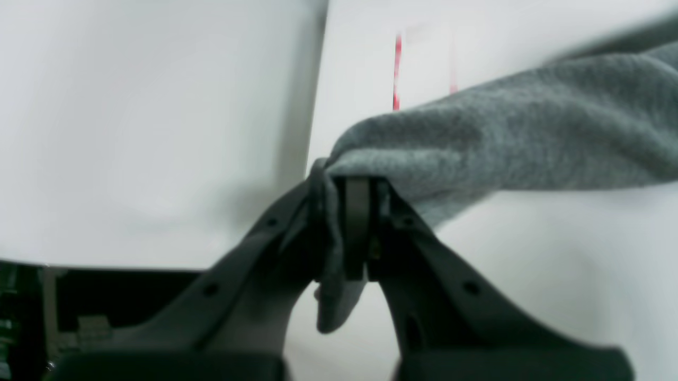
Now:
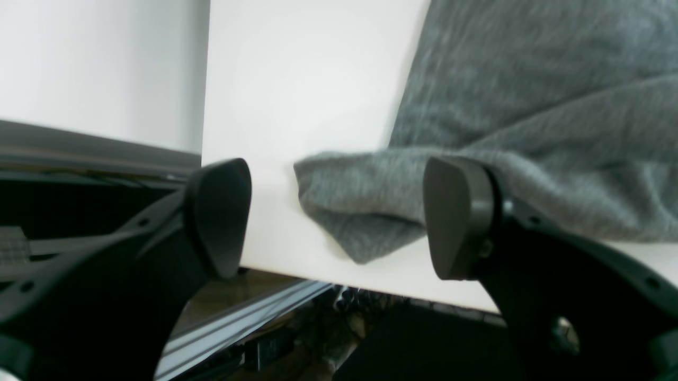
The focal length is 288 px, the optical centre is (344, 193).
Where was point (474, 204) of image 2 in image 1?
moved
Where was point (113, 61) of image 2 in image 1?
[219, 210]
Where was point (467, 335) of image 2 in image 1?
out of view
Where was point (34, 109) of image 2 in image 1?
[163, 255]
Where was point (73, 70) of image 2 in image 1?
[193, 221]
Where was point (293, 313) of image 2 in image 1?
out of view
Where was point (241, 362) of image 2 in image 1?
out of view
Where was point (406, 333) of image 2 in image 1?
out of view
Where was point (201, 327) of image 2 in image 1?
out of view
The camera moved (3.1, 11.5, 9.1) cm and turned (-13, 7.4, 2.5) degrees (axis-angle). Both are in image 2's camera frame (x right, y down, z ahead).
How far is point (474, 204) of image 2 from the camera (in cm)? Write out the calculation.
Match in image 1: it moved, so can't triangulate
Estimated depth: about 7.1 cm
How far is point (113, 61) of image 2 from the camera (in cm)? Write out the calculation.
Match in image 1: (219, 210)
Lens distortion: small
With the camera's turn undone = (219, 210) rotated by (13, -7.4, -2.5) degrees = (170, 150)
Disparity in y = 150 - 61 = 89 px
Pixels from centre = 150 - 193 = -43 px
Depth = (focal length * move down - pixels from centre * move ahead) / disparity = (288 * 11.5 - (-43) * 9.1) / 89 = (3312 - (-391.3)) / 89 = 3703.3 / 89 = 41.6 cm
